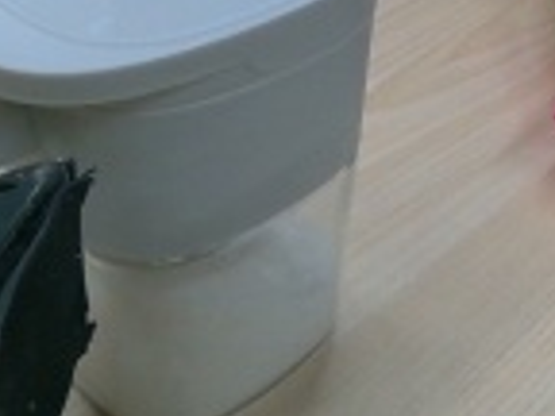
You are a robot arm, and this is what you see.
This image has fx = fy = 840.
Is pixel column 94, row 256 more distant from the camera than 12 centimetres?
yes

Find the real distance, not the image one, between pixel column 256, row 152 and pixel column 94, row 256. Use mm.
40 millimetres

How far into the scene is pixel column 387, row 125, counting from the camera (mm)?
301 millimetres

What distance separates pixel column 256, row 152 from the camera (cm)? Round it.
15 centimetres

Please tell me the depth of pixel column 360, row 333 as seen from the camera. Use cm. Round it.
23 centimetres

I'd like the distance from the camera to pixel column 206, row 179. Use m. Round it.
0.15 metres

